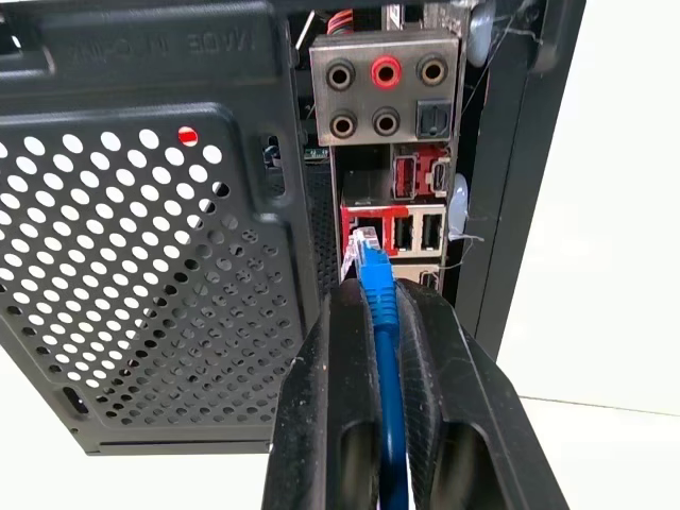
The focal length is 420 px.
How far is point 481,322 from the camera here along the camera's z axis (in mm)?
155

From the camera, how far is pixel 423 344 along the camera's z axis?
6.7 centimetres

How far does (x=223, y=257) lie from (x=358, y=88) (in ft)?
0.220

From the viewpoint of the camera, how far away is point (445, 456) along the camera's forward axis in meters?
0.060

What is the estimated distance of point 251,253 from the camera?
0.135 m

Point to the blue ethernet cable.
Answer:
[379, 308]

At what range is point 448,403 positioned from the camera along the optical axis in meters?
0.059

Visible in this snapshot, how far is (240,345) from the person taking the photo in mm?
159

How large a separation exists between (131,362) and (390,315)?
5.01 inches

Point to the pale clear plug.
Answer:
(360, 247)

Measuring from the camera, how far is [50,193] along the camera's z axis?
0.121 m

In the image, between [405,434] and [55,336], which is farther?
[55,336]

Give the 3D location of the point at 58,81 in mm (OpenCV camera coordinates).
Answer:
(-69, -43, 103)

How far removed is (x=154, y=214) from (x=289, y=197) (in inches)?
1.64

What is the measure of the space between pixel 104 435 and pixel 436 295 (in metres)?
0.187

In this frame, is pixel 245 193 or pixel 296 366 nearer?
pixel 296 366

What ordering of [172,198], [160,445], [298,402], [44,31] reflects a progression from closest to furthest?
[298,402] < [44,31] < [172,198] < [160,445]

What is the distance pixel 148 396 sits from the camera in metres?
0.178

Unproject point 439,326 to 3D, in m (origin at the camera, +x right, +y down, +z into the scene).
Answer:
(0.017, 0.012, 0.070)
